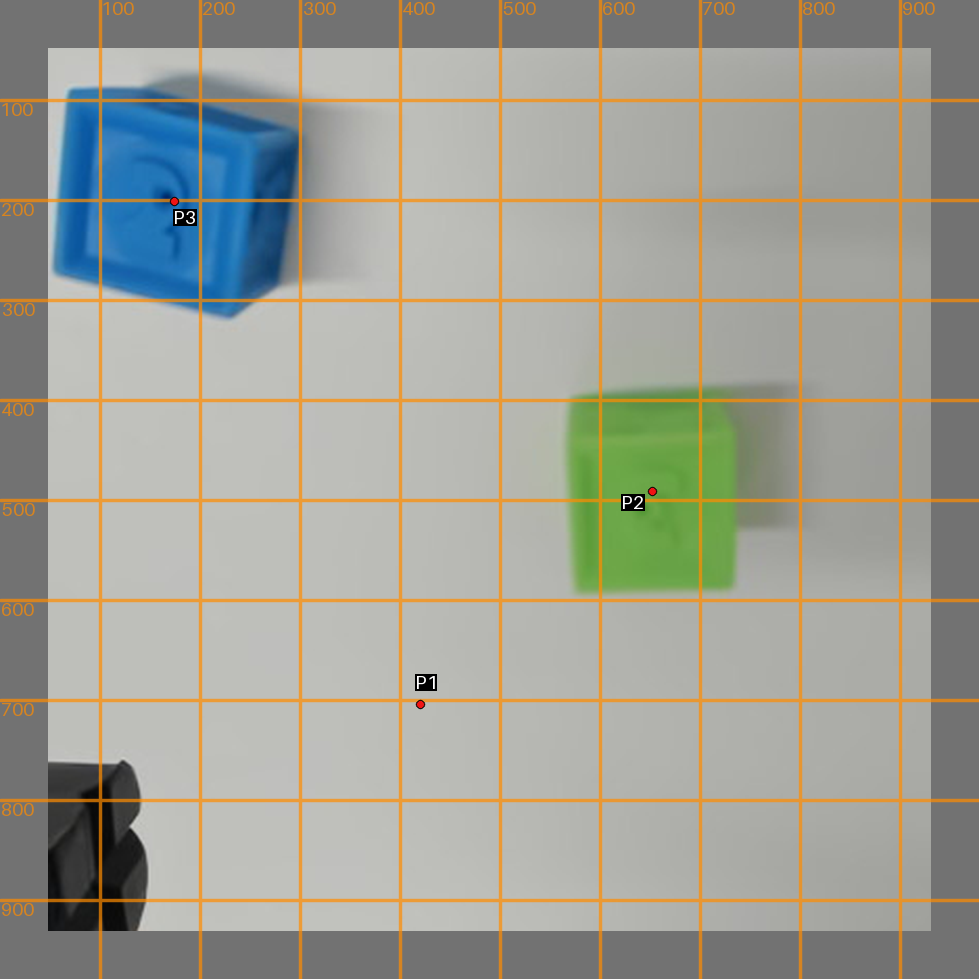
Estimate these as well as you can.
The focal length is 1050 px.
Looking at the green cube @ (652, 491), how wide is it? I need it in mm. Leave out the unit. 53
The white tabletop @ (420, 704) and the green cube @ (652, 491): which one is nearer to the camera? green cube
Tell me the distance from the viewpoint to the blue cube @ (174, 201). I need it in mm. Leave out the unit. 309
